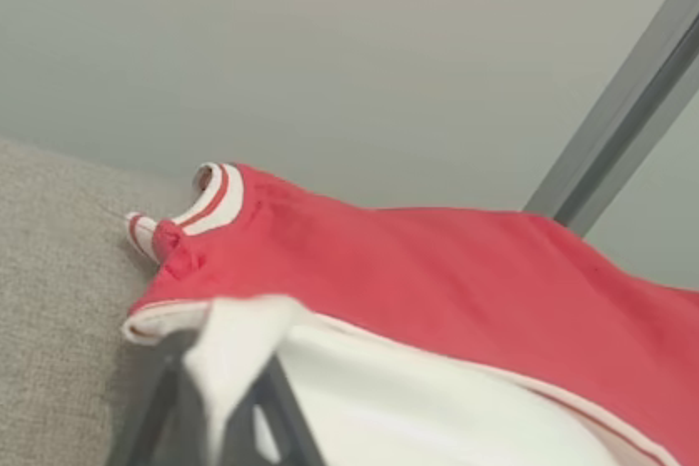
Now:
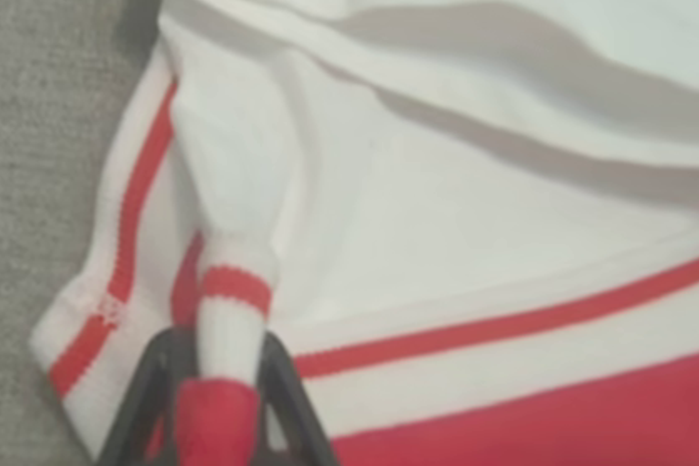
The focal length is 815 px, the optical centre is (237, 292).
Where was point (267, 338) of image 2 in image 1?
moved
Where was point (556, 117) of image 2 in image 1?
out of view
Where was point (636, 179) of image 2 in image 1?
out of view
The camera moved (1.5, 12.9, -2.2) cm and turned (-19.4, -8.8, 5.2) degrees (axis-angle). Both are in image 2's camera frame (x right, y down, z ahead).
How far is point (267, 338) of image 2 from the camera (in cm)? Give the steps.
In image 1: it moved, so can't triangulate
Depth ≈ 9.4 cm
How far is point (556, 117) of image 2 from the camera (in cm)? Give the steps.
In image 1: out of view, so can't triangulate
Depth ≈ 12.8 cm
